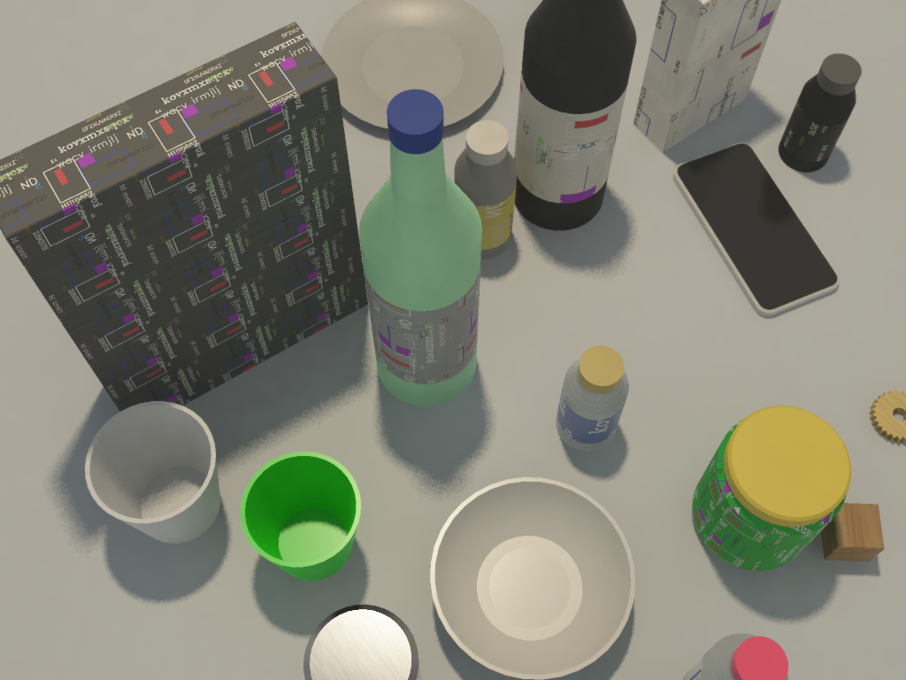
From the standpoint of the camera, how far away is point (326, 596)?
0.78 meters

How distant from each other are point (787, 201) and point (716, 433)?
0.21 m

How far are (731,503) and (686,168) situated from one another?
1.072 feet

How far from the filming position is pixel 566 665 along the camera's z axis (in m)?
0.73

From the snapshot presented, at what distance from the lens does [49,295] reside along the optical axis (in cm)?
65.5

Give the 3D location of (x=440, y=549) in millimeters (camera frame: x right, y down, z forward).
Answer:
(-9, 141, 763)

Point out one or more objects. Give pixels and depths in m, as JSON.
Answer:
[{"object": "bowl", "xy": [533, 578], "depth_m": 0.785}, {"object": "jar", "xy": [771, 488], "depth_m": 0.705}]

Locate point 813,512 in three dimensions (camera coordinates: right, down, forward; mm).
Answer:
(222, 106, 698)

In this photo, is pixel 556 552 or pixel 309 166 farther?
pixel 556 552

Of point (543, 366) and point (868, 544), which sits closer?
point (868, 544)

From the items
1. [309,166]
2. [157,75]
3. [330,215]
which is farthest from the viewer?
[157,75]

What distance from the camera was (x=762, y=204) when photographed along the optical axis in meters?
0.92

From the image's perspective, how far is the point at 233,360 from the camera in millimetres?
837

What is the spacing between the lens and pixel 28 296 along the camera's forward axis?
891mm

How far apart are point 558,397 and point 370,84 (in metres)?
0.33

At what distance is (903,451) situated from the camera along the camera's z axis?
832 mm

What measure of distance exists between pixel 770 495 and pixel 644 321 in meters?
0.21

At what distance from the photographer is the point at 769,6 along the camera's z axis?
0.87 metres
